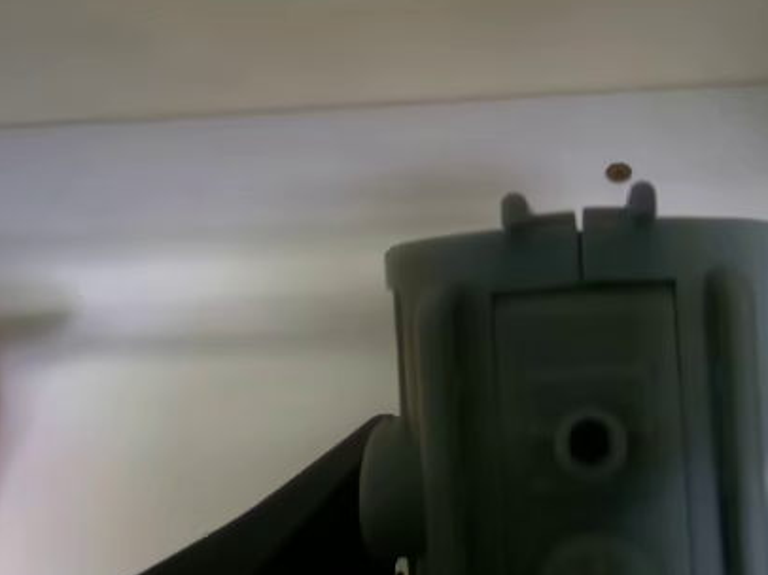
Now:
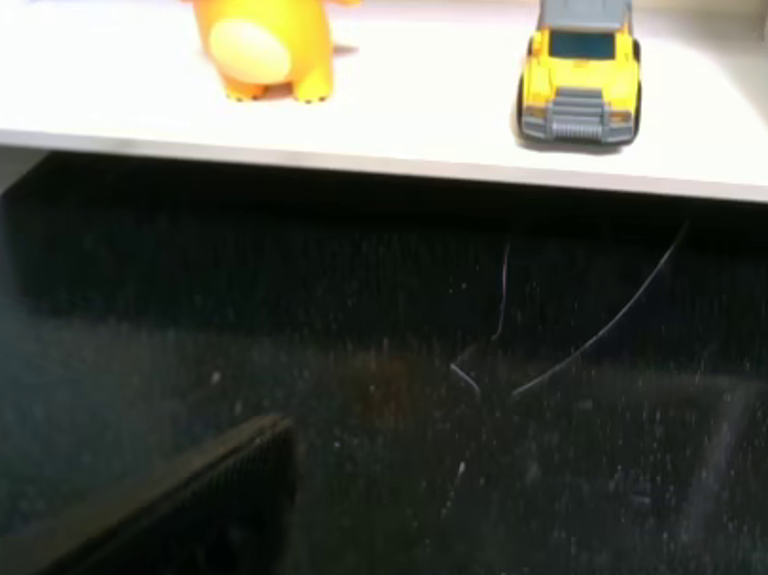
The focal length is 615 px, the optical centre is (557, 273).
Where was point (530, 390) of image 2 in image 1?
out of view
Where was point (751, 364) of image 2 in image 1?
out of view
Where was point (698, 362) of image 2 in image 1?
out of view
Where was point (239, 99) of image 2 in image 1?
out of view
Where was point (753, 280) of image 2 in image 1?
out of view
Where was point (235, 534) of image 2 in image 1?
on the gripper
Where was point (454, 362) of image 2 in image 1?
out of view
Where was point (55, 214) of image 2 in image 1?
out of view
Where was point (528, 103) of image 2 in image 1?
out of view
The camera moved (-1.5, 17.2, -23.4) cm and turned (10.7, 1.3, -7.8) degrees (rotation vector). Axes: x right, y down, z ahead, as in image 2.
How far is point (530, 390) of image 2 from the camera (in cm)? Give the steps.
Match in image 1: out of view, so can't triangulate
Depth by eye: about 33.1 cm
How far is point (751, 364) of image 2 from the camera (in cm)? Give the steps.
Match in image 1: out of view, so can't triangulate
Depth by eye: about 34.8 cm
